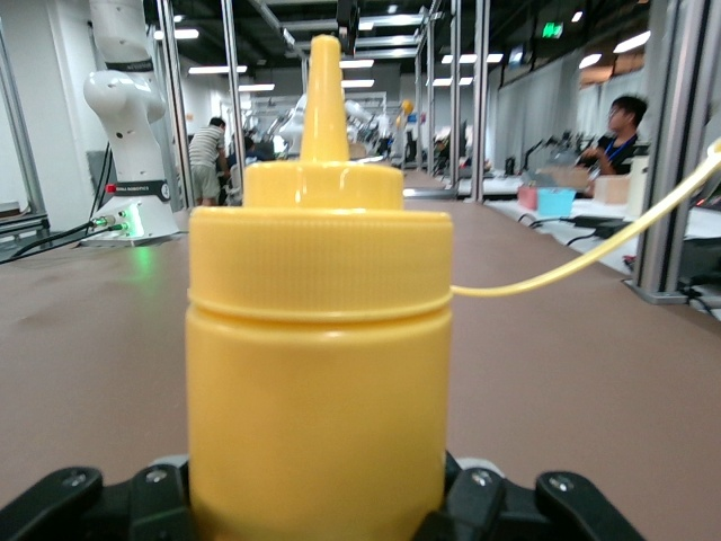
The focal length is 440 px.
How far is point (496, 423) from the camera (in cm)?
31.9
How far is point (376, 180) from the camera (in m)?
0.09
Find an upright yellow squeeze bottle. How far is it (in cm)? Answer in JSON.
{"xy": [321, 338], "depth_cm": 7.9}
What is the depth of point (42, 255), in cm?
97.4
